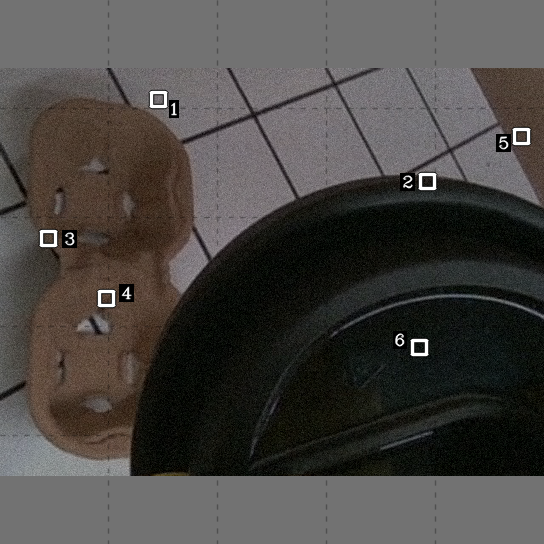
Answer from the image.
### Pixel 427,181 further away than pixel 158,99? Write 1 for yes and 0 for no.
0

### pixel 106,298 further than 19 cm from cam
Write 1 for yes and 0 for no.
1

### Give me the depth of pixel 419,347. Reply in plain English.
Maybe 10.2 cm.

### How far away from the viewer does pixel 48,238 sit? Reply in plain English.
Roughly 37.8 cm.

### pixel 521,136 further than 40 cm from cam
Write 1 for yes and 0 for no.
1

